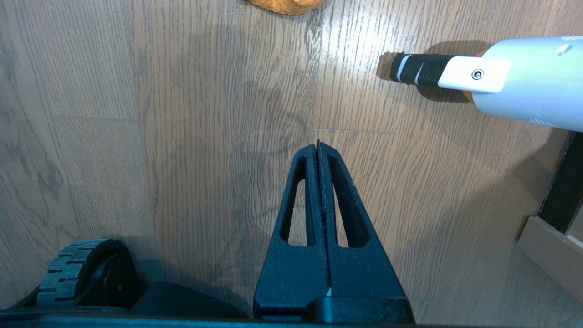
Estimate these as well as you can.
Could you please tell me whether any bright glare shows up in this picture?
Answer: Yes, a shiny patch near the top.
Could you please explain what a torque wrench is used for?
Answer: It is used to tighten a bolt or nut to a specific torque.
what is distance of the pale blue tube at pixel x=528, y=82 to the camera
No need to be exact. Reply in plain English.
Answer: The z-distance from the camera to the pale blue tube at pixel x=528, y=82 is 25 cm.
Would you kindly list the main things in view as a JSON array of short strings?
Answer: ["black gripper fingers", "wooden floor", "pale cylindrical object with a black and white tip", "ridged wheel", "orange-brown object at the top edge"]
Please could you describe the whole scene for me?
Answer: The camera looks down past a pair of dark, pointed gripper fingers towards a wood-grain floor. A pale cylindrical object with a black and white tip enters from the right, and part of an orange-brown item shows at the top edge. A dark wheel with a ridged tread is in the lower left corner.
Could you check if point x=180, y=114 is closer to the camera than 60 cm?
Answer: Yes.
